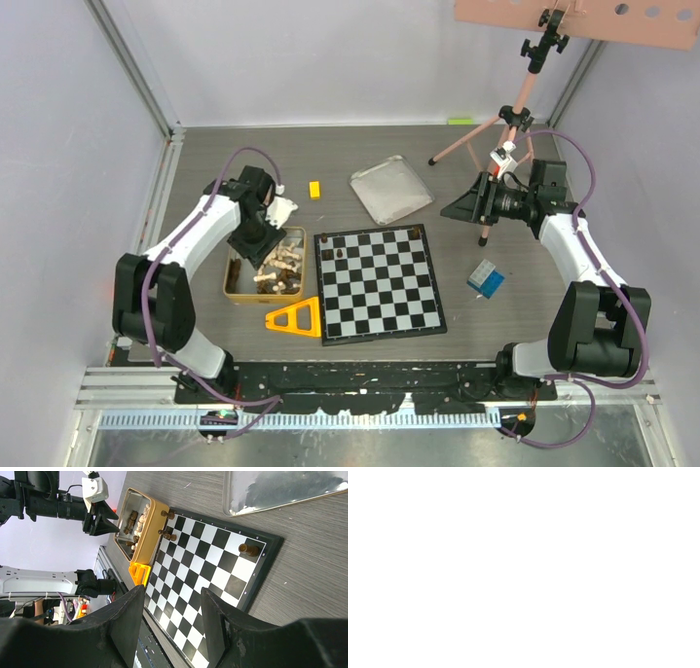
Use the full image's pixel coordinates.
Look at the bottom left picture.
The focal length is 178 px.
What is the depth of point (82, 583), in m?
0.59
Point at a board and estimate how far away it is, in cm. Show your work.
Location: (205, 565)
Edges: (183, 657), (227, 522)
Apparent span = sqrt((227 - 183)^2 + (657 - 522)^2) = 142 px
Physical span: about 28.1 cm
Depth = focal length * physical span / apparent span = 178 * 28.1 / 142 = 35.2 cm
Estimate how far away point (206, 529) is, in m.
0.34
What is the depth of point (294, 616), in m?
0.23
